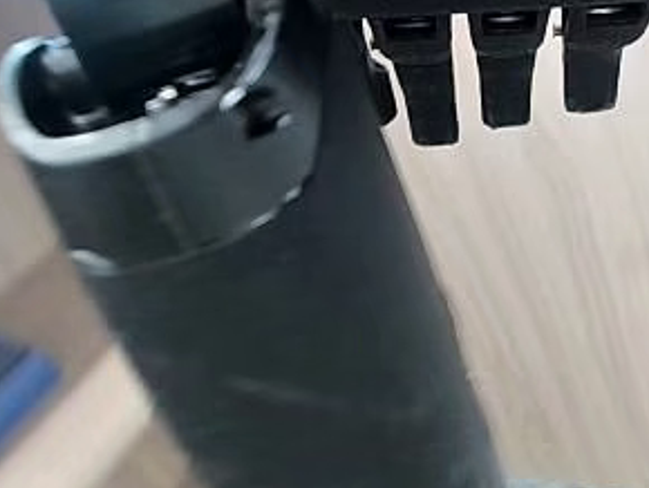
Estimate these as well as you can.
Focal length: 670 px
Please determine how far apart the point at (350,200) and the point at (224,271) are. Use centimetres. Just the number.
1.5
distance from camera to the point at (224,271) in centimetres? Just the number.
7.0
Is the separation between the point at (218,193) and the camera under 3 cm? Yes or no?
No
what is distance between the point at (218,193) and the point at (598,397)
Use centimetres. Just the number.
65.2
